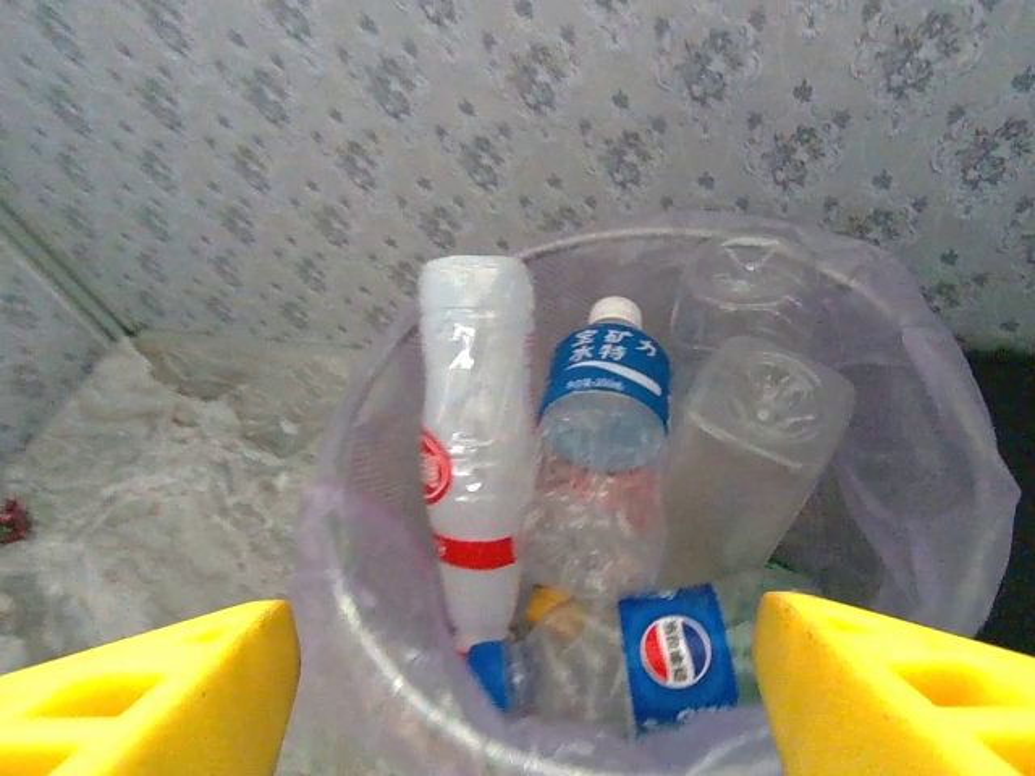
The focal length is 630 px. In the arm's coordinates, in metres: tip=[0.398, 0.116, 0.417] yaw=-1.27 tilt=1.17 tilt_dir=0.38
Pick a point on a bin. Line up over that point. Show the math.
Bin: pixel (954, 487)
Spot straight below the gripper: below the picture
Gap right in the picture ≈ 0.129 m
Gap up in the picture ≈ 0.081 m
Picture right, in the arm's axes = (cos(yaw), sin(yaw)) = (cos(-1.27), sin(-1.27)) = (0.296, -0.955)
Picture up, in the arm's axes = (-sin(yaw), cos(yaw)) = (0.955, 0.296)
Move = gap right * picture right + gap up * picture up = 0.129 * (0.296, -0.955) + 0.081 * (0.955, 0.296) = (0.116, -0.099) m
New position = tip + move = (0.398, 0.116) + (0.116, -0.099) = (0.514, 0.017) m
Length of the move = sqrt(0.116^2 + (-0.099)^2) = 0.153 m
Lined up before the move (within 0.02 m)? 0.153 >= 0.02, so no
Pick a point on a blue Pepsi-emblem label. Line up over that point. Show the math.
Blue Pepsi-emblem label: pixel (678, 655)
Spot straight below the gripper: below the picture
Gap right in the picture ≈ 0.028 m
Gap up in the picture ≈ 0.050 m
Picture right, in the arm's axes = (cos(yaw), sin(yaw)) = (cos(-1.27), sin(-1.27)) = (0.296, -0.955)
Picture up, in the arm's axes = (-sin(yaw), cos(yaw)) = (0.955, 0.296)
Move = gap right * picture right + gap up * picture up = 0.028 * (0.296, -0.955) + 0.050 * (0.955, 0.296) = (0.056, -0.012) m
New position = tip + move = (0.398, 0.116) + (0.056, -0.012) = (0.454, 0.104) m
Length of the move = sqrt(0.056^2 + (-0.012)^2) = 0.057 m
Lined up before the move (within 0.02 m)? 0.057 >= 0.02, so no
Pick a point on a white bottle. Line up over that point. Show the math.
White bottle: pixel (473, 421)
Spot straight below the gripper: below the picture
Gap right in the picture ≈ -0.048 m
Gap up in the picture ≈ 0.147 m
Picture right, in the arm's axes = (cos(yaw), sin(yaw)) = (cos(-1.27), sin(-1.27)) = (0.296, -0.955)
Picture up, in the arm's axes = (-sin(yaw), cos(yaw)) = (0.955, 0.296)
Move = gap right * picture right + gap up * picture up = -0.048 * (0.296, -0.955) + 0.147 * (0.955, 0.296) = (0.126, 0.089) m
New position = tip + move = (0.398, 0.116) + (0.126, 0.089) = (0.524, 0.205) m
Length of the move = sqrt(0.126^2 + 0.089^2) = 0.154 m
Lined up before the move (within 0.02 m)? 0.154 >= 0.02, so no
